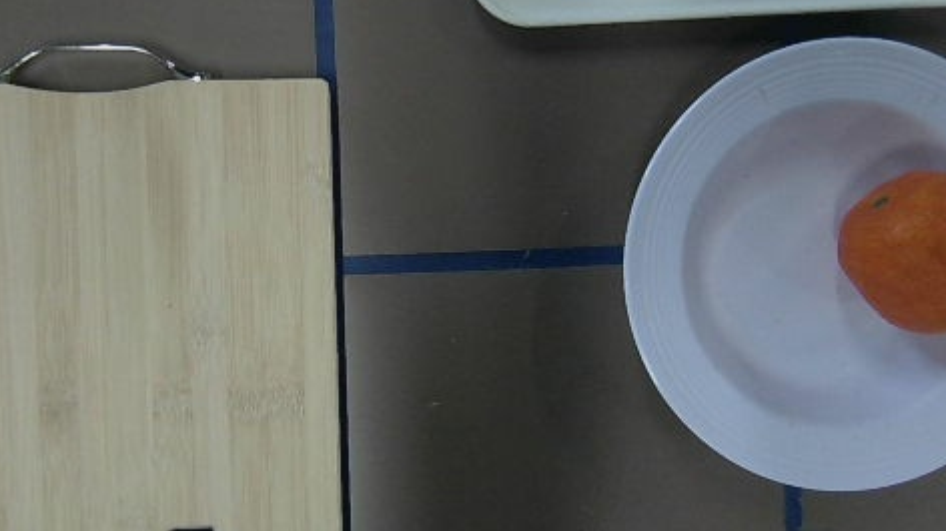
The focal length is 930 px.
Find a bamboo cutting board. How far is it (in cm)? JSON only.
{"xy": [95, 337], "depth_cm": 48.4}
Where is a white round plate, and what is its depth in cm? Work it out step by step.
Position in the image: (764, 347)
Edges: (832, 41), (832, 489)
Size in pixels = 489 − 41 = 448 px
Real size ≈ 22.6 cm
Depth = focal length × real size / size in pixels = 930 × 22.6 / 448 = 46.9 cm
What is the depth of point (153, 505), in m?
0.488
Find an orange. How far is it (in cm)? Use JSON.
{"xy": [924, 247], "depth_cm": 44.0}
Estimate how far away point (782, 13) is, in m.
0.479
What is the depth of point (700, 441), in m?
0.495
